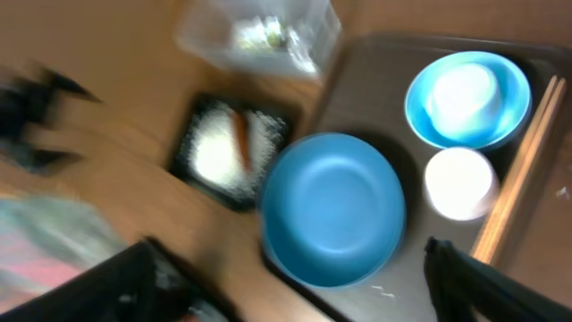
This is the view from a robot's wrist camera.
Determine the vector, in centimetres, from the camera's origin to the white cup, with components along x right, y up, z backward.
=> 16.5, -2.2, -27.1
